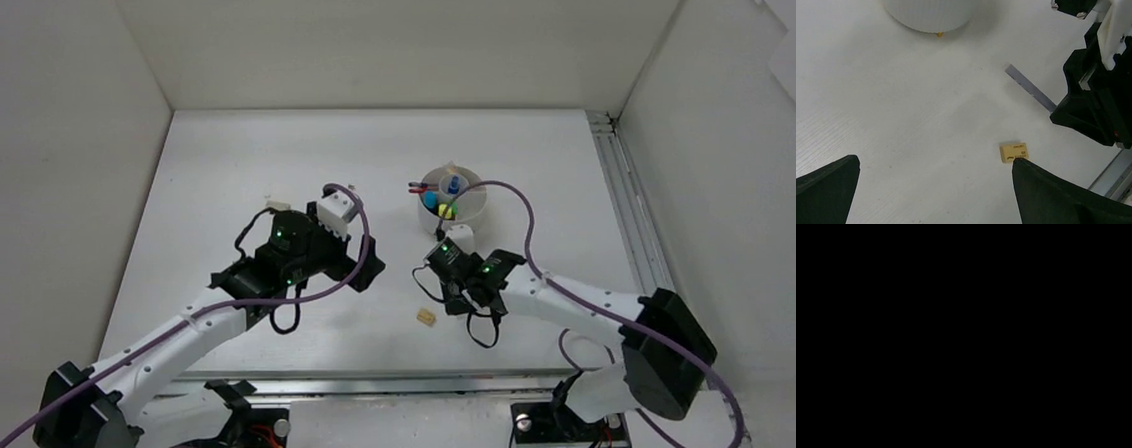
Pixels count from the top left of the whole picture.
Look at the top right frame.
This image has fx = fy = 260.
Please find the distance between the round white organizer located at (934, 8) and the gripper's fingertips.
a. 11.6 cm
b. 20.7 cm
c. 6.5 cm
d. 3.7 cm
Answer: b. 20.7 cm
